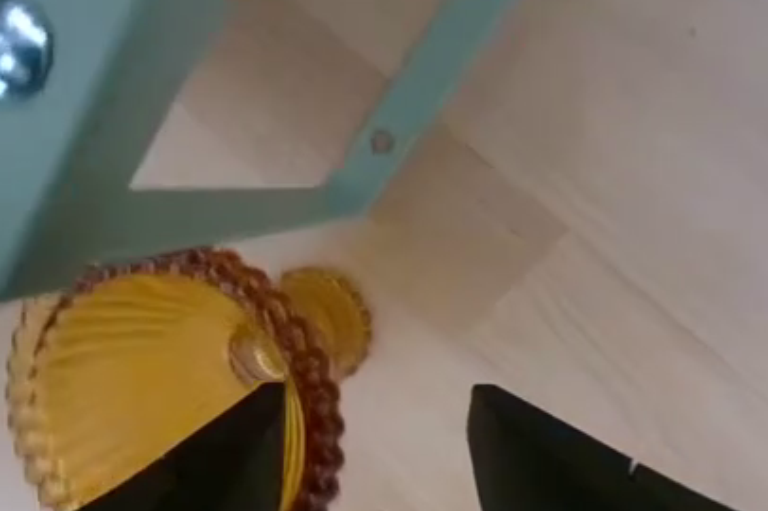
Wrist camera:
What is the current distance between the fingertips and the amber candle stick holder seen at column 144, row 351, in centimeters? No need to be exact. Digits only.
5
